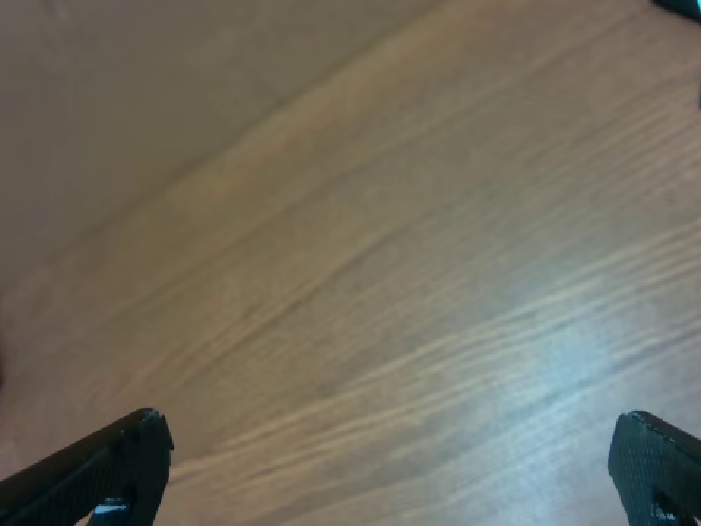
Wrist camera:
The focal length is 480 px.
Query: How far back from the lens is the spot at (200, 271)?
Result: 56.1 cm
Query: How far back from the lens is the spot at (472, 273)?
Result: 39.2 cm
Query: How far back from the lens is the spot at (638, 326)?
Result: 31.4 cm
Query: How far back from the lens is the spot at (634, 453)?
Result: 8.3 cm
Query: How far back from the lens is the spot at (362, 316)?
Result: 43.0 cm
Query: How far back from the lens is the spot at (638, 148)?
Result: 36.1 cm
